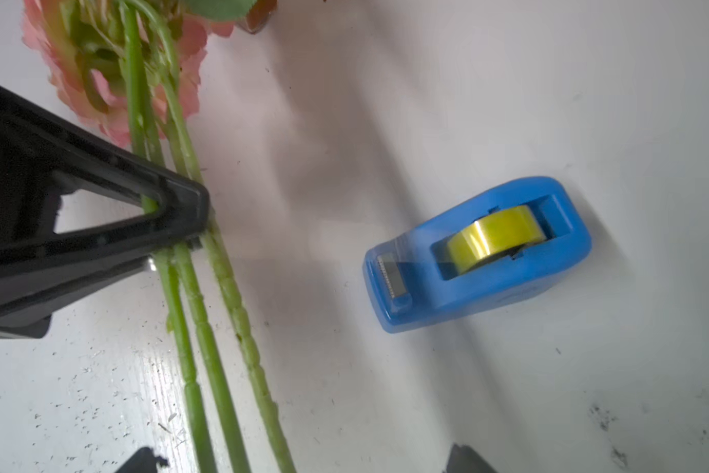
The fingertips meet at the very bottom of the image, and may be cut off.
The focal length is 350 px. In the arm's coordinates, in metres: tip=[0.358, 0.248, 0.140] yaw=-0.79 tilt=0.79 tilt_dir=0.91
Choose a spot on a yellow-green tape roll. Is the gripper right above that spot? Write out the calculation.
Yellow-green tape roll: at (493, 236)
Where the gripper would land: (332, 423)
Gap right in the image ≈ 0.088 m
Gap up in the image ≈ 0.090 m
Image right, in the arm's axes = (cos(yaw), sin(yaw)) = (cos(-0.79), sin(-0.79)) = (0.704, -0.710)
Image up, in the arm's axes = (-sin(yaw), cos(yaw)) = (0.710, 0.704)
Move = gap right × image right + gap up × image up = 0.088 × (0.704, -0.710) + 0.090 × (0.710, 0.704) = (0.126, 0.001) m
Goal = tip + move = (0.358, 0.248) + (0.126, 0.001) = (0.484, 0.249) m
Distance to move = √(0.126² + 0.001²) = 0.126 m
Lined up (within 0.02 m)? 0.126 ≥ 0.02, so no
